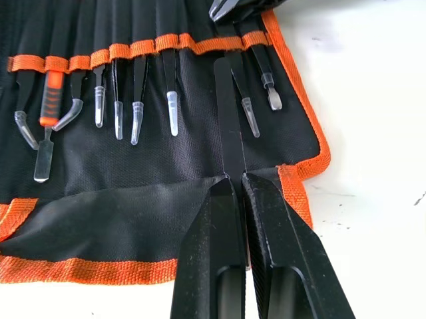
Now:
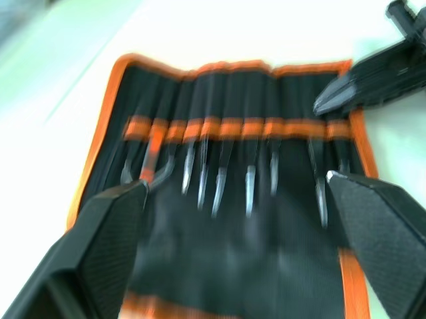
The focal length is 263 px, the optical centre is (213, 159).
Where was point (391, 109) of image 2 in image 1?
[303, 9]
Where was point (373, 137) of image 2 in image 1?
[291, 40]
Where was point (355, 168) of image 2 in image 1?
[278, 75]
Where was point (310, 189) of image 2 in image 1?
[235, 105]
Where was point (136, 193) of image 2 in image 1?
on the gripper
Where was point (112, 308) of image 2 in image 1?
on the gripper
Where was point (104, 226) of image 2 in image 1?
on the gripper
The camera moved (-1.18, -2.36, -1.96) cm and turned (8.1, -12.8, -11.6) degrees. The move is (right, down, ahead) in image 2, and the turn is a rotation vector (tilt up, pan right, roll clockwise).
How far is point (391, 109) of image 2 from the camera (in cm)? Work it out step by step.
In image 1: (303, 9)
Lens distortion: small
With the camera's turn undone = (303, 9) rotated by (-8.1, 12.8, 11.6) degrees = (394, 68)
Parallax in y = 68 − 109 = -41 px
Pixels from centre = 68 − 159 = -91 px
Depth = (focal length × move down − pixels from centre × move ahead) / parallax = (263 × (-2.36) − (-91) × (-1.96)) / (-41) = (-620.68 − 178.36) / (-41) = -799.04 / (-41) = 19.5 cm
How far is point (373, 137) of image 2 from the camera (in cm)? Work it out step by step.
In image 1: (291, 40)
Lens distortion: small
With the camera's turn undone = (291, 40) rotated by (-8.1, 12.8, 11.6) degrees = (375, 97)
Parallax in y = 97 − 137 = -40 px
Pixels from centre = 97 − 159 = -62 px
Depth = (focal length × move down − pixels from centre × move ahead) / parallax = (263 × (-2.36) − (-62) × (-1.96)) / (-40) = (-620.68 − 121.52) / (-40) = -742.2 / (-40) = 18.6 cm
